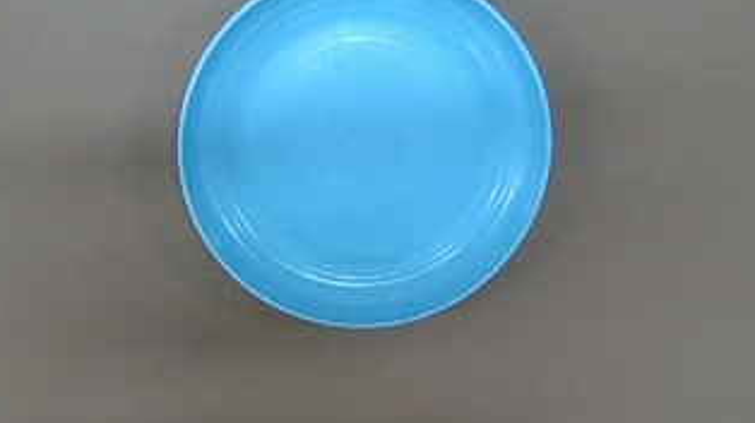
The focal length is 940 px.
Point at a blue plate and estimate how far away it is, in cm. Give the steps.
Position in the image: (366, 126)
Opposite edges: (179, 143), (551, 143)
Size in the image = 551 - 179 = 372 px
Real size ≈ 19.7 cm
Depth = focal length × real size / size in the image = 940 × 19.7 / 372 = 49.8 cm
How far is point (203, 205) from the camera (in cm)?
50.9
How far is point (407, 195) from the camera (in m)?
0.519
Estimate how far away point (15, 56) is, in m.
0.502
